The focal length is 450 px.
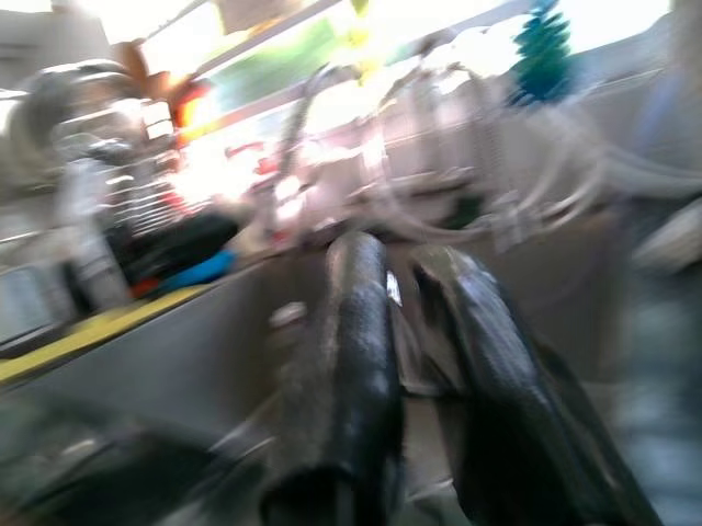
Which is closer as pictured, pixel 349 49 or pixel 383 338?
pixel 383 338

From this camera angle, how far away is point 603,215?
448 mm

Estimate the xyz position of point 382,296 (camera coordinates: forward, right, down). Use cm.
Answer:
(7.2, 0.5, 0.6)

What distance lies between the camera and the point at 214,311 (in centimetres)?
65.5

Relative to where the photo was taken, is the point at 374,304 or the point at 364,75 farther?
the point at 364,75

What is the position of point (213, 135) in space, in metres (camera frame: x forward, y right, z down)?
(0.801, -0.253, -0.225)

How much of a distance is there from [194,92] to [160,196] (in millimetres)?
197

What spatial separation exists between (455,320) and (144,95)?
2.874ft

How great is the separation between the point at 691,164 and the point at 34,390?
70.8 centimetres

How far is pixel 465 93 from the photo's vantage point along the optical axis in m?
0.532

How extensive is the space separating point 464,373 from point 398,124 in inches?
22.61

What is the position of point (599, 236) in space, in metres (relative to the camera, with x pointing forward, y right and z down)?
(0.443, 0.250, -0.023)

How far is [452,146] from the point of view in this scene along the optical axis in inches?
21.80

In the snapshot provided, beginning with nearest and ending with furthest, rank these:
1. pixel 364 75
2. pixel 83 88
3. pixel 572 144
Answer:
pixel 572 144
pixel 364 75
pixel 83 88

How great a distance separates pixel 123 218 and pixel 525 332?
78.5 cm

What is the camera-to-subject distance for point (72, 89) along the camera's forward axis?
720 mm

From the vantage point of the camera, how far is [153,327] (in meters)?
0.584

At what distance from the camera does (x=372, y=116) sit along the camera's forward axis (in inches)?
24.30

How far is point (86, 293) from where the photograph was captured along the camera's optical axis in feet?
2.236

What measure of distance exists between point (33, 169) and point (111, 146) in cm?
20.5

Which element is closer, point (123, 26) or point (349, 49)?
point (349, 49)

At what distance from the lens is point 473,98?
53.0 cm

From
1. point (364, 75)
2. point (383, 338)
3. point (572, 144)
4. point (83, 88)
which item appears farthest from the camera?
point (83, 88)
